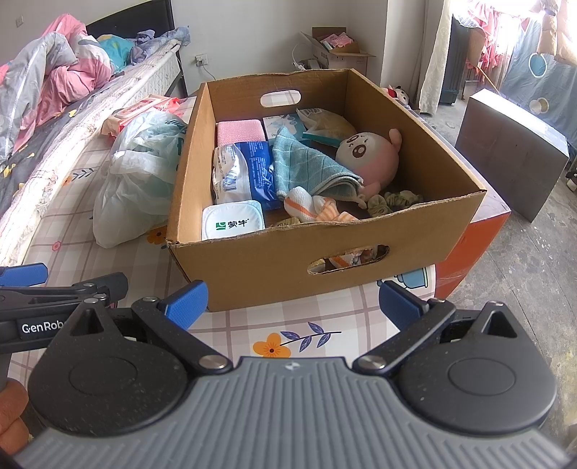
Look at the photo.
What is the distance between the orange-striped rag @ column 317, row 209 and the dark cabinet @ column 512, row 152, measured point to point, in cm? 115.7
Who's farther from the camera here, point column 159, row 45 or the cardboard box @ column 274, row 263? point column 159, row 45
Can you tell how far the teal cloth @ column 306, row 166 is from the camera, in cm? 37.2
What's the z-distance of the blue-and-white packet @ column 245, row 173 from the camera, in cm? 35.0
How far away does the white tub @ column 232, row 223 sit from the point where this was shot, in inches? 10.6
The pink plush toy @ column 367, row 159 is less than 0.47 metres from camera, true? Yes.
